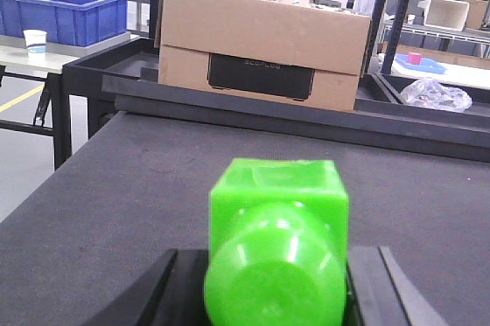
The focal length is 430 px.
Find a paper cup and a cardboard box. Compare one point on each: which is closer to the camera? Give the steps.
Paper cup: at (35, 39), depth: about 138.9 cm
Cardboard box: at (263, 46), depth: about 94.6 cm
Compare the depths: 94.6 < 138.9
Closer to the camera: cardboard box
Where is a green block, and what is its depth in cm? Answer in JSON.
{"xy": [277, 225], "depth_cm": 8.5}
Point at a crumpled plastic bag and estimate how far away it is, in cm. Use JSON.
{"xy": [434, 95], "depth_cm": 165.9}
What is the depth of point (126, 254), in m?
0.551
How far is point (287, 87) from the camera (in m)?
0.987
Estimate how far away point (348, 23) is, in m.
0.938
